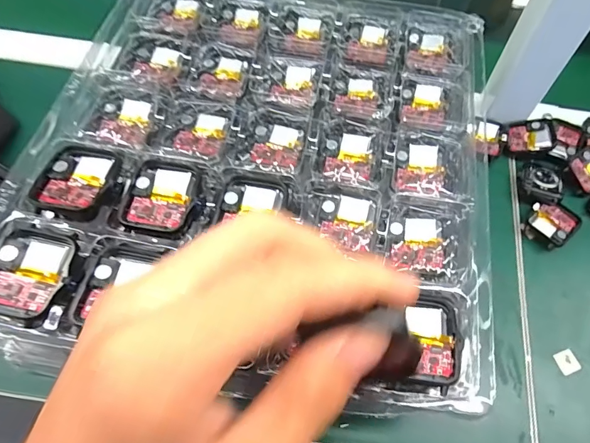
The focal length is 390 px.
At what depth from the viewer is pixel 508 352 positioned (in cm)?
27.7

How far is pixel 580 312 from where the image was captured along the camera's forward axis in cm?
29.6

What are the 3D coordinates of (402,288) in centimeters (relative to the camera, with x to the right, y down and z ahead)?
(3.3, 2.0, 11.5)

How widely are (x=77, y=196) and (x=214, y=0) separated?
19.6cm

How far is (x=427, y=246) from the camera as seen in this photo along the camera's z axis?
22.8 centimetres

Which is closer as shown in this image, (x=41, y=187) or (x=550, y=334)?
(x=41, y=187)

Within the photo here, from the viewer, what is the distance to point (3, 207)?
225mm

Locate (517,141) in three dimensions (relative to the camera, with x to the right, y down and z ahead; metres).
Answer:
(0.213, -0.075, 0.360)

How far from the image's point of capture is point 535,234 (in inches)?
12.61

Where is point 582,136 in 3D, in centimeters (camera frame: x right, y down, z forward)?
(27.9, -8.2, 36.1)

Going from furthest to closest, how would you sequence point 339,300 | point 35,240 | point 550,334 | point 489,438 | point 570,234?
point 570,234 → point 550,334 → point 489,438 → point 35,240 → point 339,300

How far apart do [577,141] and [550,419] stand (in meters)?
0.255

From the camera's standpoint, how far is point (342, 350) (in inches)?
4.59

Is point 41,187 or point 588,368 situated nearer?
point 41,187

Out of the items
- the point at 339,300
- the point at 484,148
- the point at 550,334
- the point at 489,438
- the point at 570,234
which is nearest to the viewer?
the point at 339,300

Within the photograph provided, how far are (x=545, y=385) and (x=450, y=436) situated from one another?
0.082 m

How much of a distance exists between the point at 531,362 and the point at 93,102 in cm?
35.5

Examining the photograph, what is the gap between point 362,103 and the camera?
285 millimetres

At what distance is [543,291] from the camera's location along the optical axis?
30.5 cm

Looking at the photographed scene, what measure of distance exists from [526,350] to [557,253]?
3.61 inches

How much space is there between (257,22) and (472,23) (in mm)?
164

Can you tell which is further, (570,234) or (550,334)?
(570,234)

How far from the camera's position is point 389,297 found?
0.373 ft
